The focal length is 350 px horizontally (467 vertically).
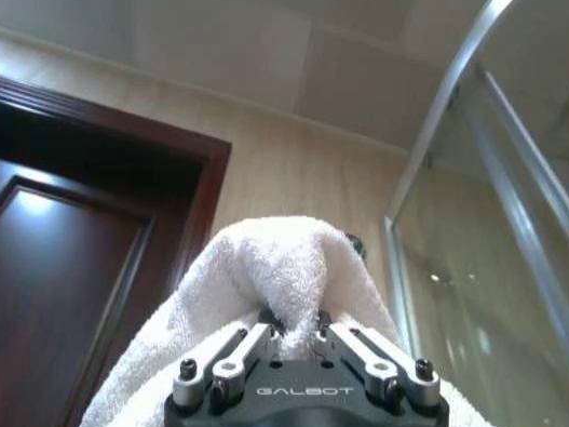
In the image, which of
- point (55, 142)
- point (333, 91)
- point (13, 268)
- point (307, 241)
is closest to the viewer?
point (307, 241)

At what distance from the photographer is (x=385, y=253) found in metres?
1.04

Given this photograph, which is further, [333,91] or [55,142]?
[333,91]

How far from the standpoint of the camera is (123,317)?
0.89m

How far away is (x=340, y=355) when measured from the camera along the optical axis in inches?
6.43

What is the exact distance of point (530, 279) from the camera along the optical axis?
1.637ft

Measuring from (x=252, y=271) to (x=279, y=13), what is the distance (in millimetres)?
1079

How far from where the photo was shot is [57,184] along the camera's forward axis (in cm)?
107.2

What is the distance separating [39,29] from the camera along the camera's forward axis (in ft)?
4.11

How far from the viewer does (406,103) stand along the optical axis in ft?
4.21

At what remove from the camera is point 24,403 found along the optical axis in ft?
2.44

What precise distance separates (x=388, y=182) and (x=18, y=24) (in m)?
1.43

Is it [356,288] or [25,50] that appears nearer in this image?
[356,288]

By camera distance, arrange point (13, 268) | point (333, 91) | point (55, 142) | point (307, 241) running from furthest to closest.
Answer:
1. point (333, 91)
2. point (55, 142)
3. point (13, 268)
4. point (307, 241)

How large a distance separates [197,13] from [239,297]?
1.14 m

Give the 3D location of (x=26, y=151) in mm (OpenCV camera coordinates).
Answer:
(-846, -151, 1111)

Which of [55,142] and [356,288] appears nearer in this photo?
[356,288]

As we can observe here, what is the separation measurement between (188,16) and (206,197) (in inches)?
20.17

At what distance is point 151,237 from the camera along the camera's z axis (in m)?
1.04

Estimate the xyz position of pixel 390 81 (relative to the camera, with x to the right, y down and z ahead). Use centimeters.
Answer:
(37.6, -35.3, 124.7)

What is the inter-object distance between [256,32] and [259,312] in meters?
1.11

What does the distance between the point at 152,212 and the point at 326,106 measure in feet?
2.25

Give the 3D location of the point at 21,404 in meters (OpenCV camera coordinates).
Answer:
(-0.571, 0.311, 0.741)
